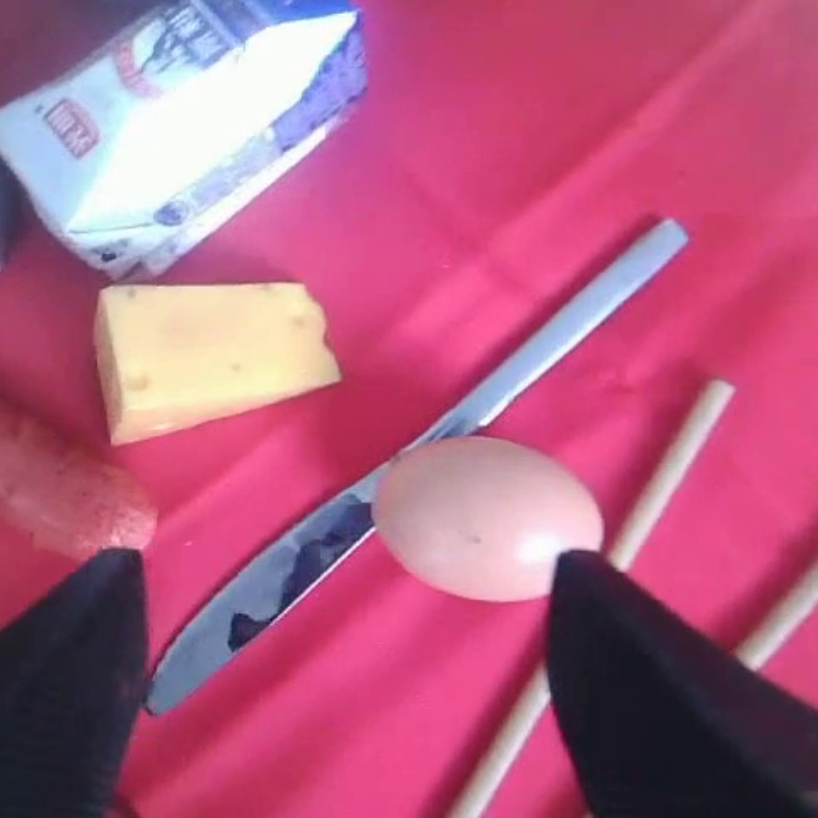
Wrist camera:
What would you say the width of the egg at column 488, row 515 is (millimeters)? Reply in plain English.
The width of the egg at column 488, row 515 is 59 millimeters.
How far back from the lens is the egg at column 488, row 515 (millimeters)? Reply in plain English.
The range from the camera to the egg at column 488, row 515 is 207 millimeters.
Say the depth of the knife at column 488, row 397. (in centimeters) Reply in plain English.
The knife at column 488, row 397 sits 24.7 centimeters from the camera.
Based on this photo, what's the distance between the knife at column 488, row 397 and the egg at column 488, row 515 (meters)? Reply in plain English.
A straight line from the knife at column 488, row 397 to the egg at column 488, row 515 would be 0.049 meters long.
